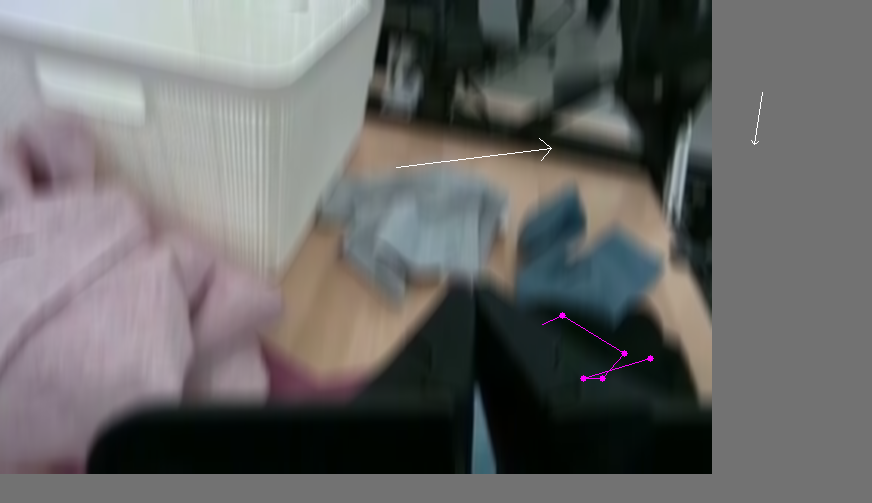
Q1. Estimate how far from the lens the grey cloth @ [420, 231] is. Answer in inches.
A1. about 20.0 inches

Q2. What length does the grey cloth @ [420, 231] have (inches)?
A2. about 7.3 inches

